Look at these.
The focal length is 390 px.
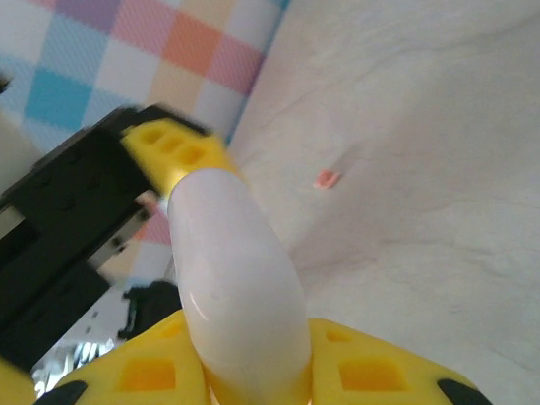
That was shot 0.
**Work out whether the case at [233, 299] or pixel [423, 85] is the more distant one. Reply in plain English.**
Of the two, the case at [233, 299] and pixel [423, 85], the farther is pixel [423, 85].

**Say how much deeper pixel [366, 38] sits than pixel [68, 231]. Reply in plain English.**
The offset in depth of pixel [366, 38] relative to pixel [68, 231] is 27.9 cm.

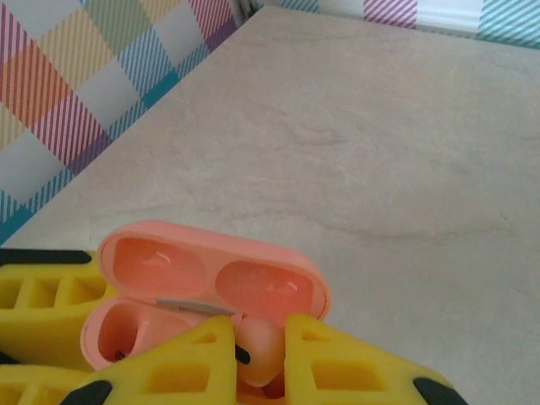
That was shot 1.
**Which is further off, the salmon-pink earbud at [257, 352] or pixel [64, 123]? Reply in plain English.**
Of the salmon-pink earbud at [257, 352] and pixel [64, 123], the one farther from the camera is pixel [64, 123].

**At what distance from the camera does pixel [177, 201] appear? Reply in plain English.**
Pixel [177, 201] appears at a camera distance of 49.2 cm.

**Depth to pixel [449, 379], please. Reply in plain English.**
The estimated depth of pixel [449, 379] from the camera is 31.4 cm.

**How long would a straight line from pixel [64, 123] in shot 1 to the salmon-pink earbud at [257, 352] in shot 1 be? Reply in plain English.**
The actual distance between pixel [64, 123] in shot 1 and the salmon-pink earbud at [257, 352] in shot 1 is close to 60.3 cm.

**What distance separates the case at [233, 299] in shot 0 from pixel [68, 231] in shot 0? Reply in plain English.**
The distance of the case at [233, 299] in shot 0 from pixel [68, 231] in shot 0 is about 14.6 cm.

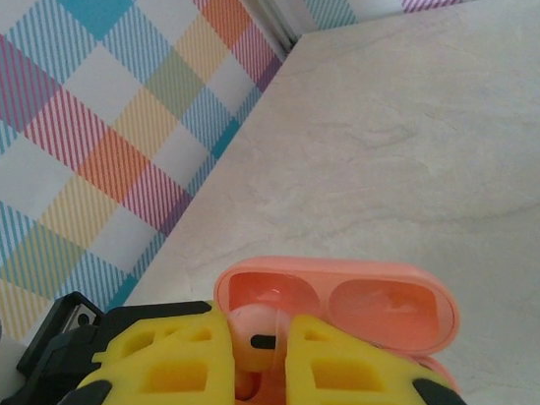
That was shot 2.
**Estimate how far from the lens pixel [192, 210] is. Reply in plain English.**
By my estimate, pixel [192, 210] is 62.0 cm from the camera.

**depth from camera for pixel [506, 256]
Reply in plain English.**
Seen from the camera, pixel [506, 256] lies at a depth of 33.2 cm.

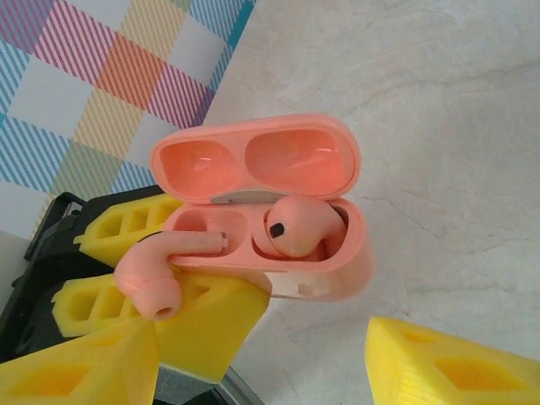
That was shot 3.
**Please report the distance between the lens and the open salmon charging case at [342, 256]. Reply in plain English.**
The camera's distance to the open salmon charging case at [342, 256] comes out to 9.0 cm.

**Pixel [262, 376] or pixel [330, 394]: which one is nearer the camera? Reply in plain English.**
Of pixel [262, 376] and pixel [330, 394], the lower depth value goes to pixel [330, 394].

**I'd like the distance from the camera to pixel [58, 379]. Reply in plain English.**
The z-distance from the camera to pixel [58, 379] is 7.1 cm.

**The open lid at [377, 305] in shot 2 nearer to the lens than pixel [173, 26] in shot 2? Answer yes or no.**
yes

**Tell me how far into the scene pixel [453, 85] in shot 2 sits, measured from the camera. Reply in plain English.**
Along the camera's viewing axis, pixel [453, 85] in shot 2 is 46.8 cm out.

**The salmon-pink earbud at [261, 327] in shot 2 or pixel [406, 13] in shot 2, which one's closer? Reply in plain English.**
Looking at pixel [406, 13] in shot 2 and the salmon-pink earbud at [261, 327] in shot 2, the camera sits closer to the salmon-pink earbud at [261, 327] in shot 2.

